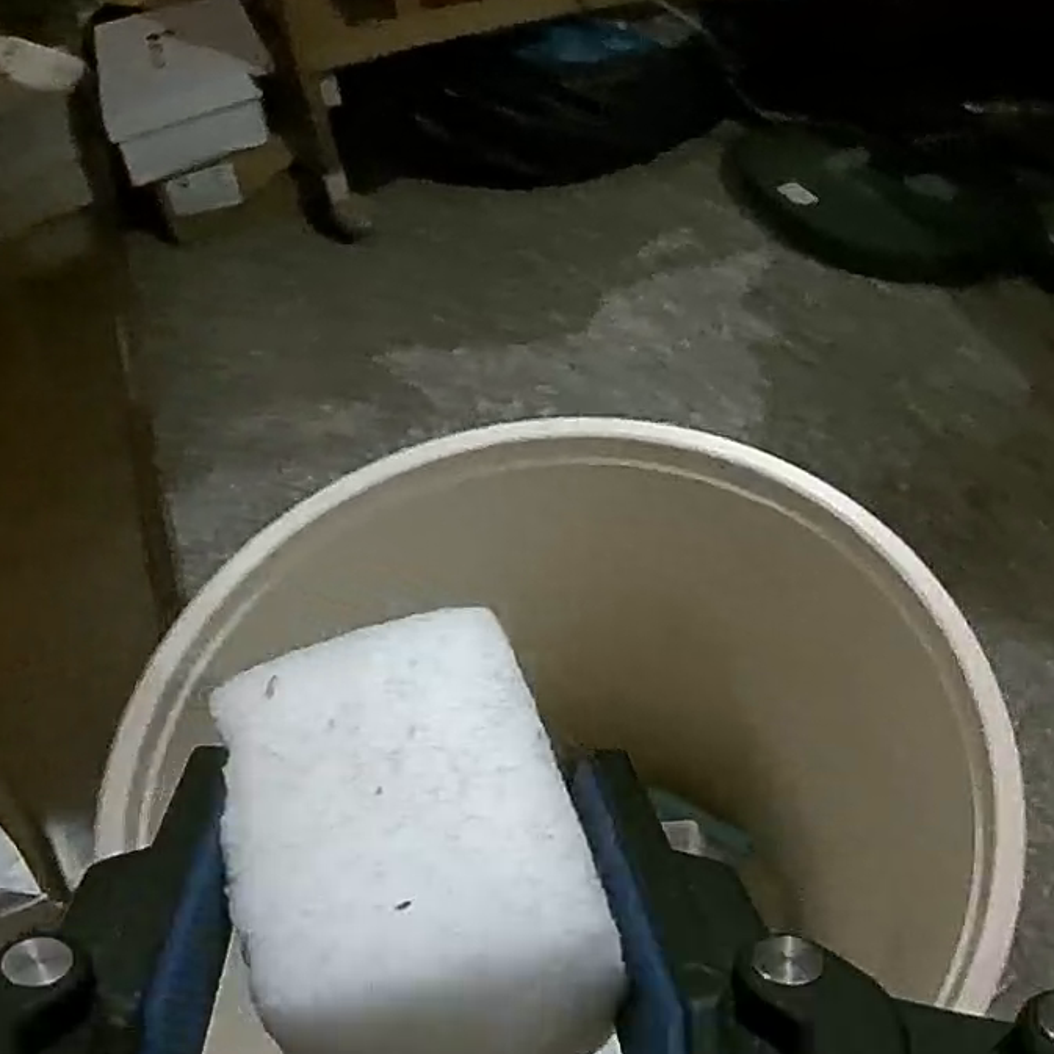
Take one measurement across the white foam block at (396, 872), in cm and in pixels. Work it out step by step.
Actual size: about 3.7 cm
Opposite edges: (235, 926), (574, 813)
Size in the image = sqrt((574 - 235)^2 + (926 - 813)^2) = 357 px
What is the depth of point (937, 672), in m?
0.252
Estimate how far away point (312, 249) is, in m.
1.036
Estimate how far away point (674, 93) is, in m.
0.971
